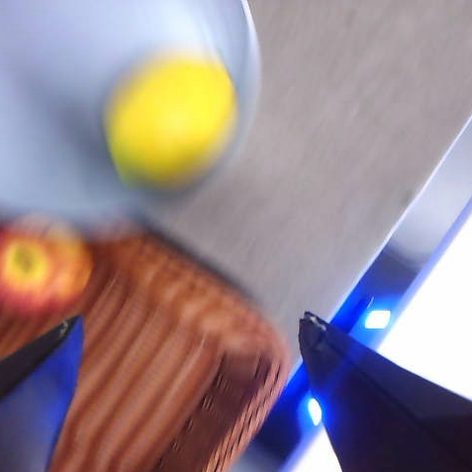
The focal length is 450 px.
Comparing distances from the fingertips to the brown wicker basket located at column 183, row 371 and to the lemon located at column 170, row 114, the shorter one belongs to the lemon.
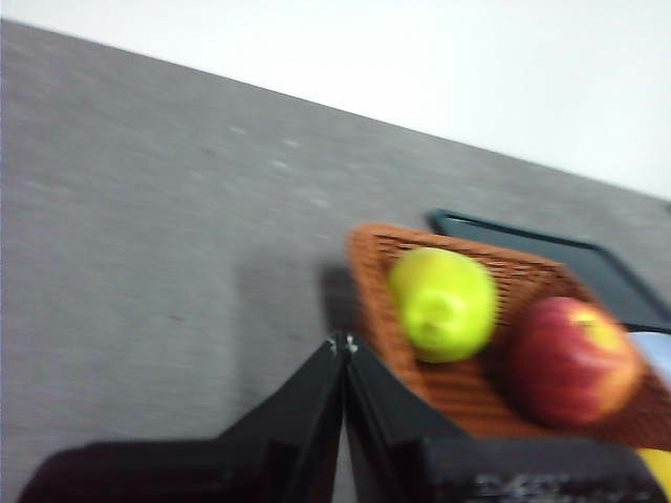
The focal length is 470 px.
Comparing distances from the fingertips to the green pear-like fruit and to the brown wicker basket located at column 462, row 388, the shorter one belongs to the green pear-like fruit.
